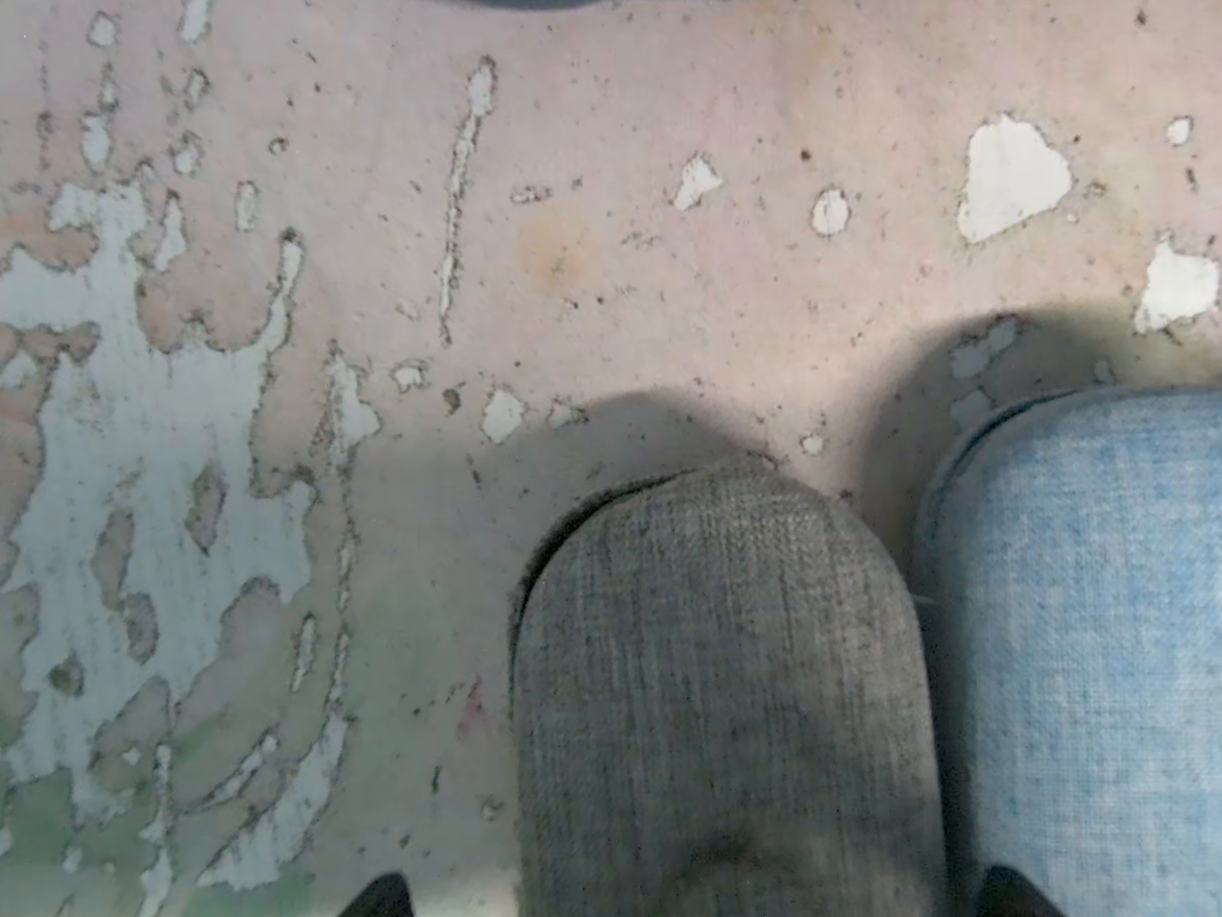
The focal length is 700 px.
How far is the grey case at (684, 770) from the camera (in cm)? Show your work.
Actual size ≈ 5.6 cm
Edge pixels: (517, 780), (934, 757)
Size in the image = √((934 − 517)² + (780 − 757)²) = 418 px
Distance = focal length × actual size ÷ size in the image = 700 × 5.6 ÷ 418 = 9.4 cm
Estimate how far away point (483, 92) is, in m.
0.11
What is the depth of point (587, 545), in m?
0.10
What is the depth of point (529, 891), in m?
0.09
